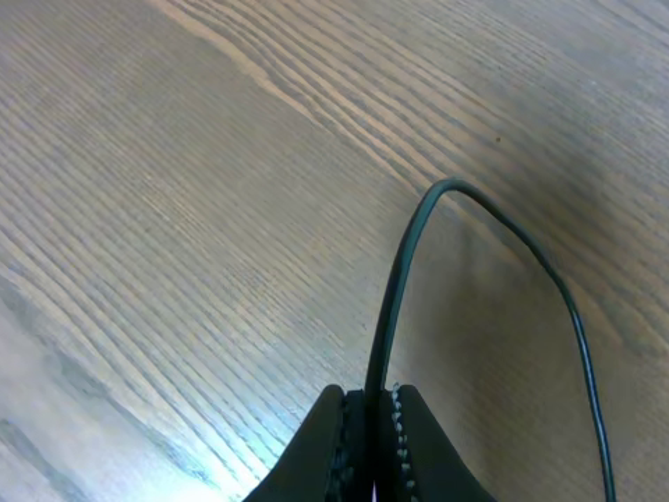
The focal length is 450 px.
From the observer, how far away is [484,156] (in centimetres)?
26.8

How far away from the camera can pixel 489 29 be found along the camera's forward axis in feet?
0.971

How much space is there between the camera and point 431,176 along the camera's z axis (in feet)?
0.878

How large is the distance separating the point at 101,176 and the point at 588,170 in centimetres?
29.5

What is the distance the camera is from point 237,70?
0.302 m

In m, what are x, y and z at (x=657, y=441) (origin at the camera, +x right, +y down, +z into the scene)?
(0.163, 0.096, 0.214)

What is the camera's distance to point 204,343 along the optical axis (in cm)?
24.9

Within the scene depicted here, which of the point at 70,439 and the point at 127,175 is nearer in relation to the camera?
the point at 70,439

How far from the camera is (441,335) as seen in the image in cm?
23.9

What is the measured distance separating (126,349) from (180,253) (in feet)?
0.192

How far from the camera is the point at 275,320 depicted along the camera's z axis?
249mm

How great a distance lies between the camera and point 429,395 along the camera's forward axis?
231mm

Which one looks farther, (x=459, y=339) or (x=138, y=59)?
(x=138, y=59)

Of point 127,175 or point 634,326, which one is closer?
point 634,326

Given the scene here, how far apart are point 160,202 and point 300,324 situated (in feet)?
0.367

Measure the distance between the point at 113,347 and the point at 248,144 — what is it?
0.139 m

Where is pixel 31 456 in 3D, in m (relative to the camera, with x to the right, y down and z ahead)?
(-0.152, 0.104, 0.239)

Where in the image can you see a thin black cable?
(402,265)
